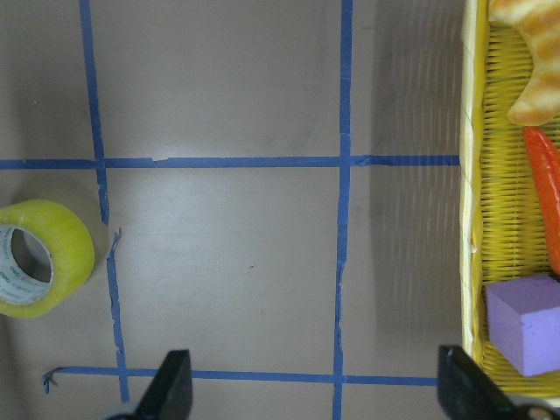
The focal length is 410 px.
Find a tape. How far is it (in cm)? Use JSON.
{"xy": [45, 220], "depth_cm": 38.7}
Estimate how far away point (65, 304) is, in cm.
45.4
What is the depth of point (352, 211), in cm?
39.9
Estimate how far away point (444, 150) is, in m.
0.378
